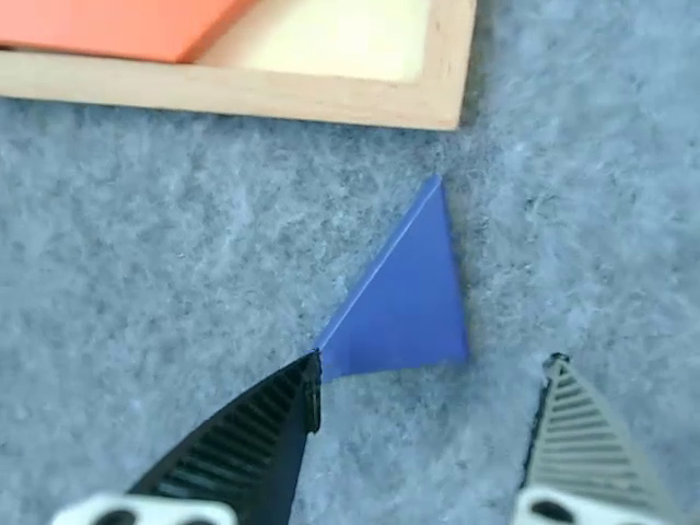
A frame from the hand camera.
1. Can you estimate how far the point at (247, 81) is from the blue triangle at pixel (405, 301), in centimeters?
They're about 6 cm apart.
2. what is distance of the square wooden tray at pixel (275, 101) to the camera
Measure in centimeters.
Roughly 11 cm from the viewpoint.
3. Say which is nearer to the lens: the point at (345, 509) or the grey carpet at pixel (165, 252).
Should be the grey carpet at pixel (165, 252).
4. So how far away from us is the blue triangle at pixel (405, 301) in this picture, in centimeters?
I'd say 13 cm.
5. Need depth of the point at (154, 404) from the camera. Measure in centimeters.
Depth: 15 cm.
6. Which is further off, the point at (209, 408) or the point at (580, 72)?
It's the point at (209, 408).
